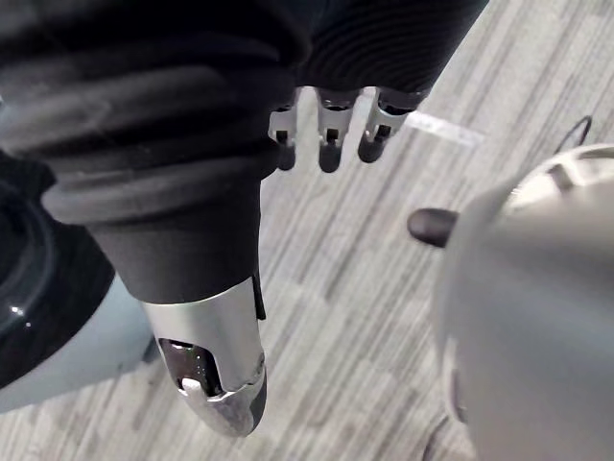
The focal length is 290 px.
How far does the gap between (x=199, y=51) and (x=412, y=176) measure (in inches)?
22.58

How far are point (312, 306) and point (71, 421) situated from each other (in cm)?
81.7

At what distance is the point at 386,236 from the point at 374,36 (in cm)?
51.3

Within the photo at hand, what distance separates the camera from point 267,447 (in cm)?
61.3

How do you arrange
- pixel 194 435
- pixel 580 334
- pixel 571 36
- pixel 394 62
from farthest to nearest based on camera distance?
pixel 194 435
pixel 571 36
pixel 580 334
pixel 394 62

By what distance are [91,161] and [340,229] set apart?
56.0 centimetres

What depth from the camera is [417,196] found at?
0.554 metres

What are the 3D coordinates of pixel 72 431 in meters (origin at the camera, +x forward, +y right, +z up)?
(0.819, -0.655, -0.551)

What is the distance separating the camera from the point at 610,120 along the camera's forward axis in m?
0.462

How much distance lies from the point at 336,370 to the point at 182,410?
0.394 m

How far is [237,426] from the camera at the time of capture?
90 mm

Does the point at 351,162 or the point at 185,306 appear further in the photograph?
the point at 351,162

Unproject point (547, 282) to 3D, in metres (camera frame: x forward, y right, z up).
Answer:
(0.169, 0.145, -0.025)

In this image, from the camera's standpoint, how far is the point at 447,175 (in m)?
0.539

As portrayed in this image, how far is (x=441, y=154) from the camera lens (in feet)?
1.791

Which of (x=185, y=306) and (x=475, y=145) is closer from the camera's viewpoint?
(x=185, y=306)

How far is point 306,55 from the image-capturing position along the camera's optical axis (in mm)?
61

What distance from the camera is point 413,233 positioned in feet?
1.784

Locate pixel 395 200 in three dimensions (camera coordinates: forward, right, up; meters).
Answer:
(0.567, 0.188, 0.079)

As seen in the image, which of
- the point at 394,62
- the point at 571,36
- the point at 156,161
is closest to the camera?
the point at 156,161

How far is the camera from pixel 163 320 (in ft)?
0.215

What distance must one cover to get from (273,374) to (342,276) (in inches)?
10.24
